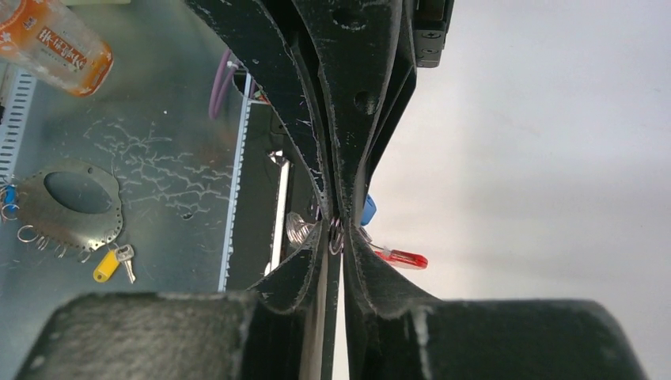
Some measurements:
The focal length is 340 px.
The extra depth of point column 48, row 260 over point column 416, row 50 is 35.6 cm.
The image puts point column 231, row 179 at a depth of 48.9 cm.
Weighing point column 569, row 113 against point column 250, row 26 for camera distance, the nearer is point column 250, row 26.
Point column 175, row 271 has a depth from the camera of 46.8 cm.
